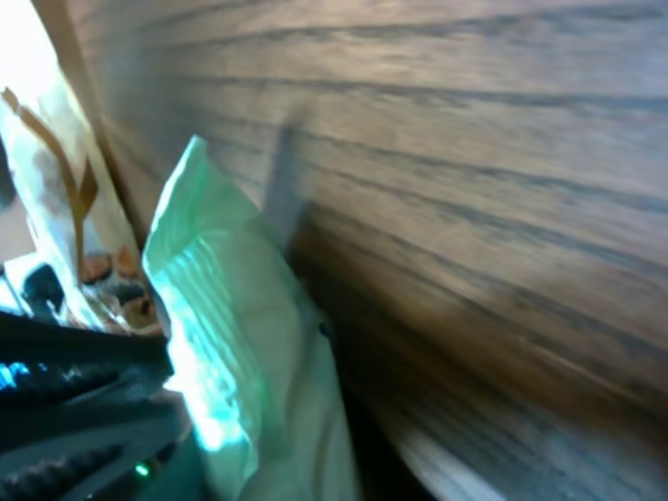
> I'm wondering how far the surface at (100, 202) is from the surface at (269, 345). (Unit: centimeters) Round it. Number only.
15
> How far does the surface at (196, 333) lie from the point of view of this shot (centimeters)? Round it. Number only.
7
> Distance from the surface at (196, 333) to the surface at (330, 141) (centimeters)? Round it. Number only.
4
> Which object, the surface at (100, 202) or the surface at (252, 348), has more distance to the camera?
surface at (100, 202)
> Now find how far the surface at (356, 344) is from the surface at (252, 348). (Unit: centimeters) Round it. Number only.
3
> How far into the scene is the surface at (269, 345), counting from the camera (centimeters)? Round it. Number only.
8
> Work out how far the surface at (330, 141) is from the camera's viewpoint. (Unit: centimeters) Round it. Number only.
8
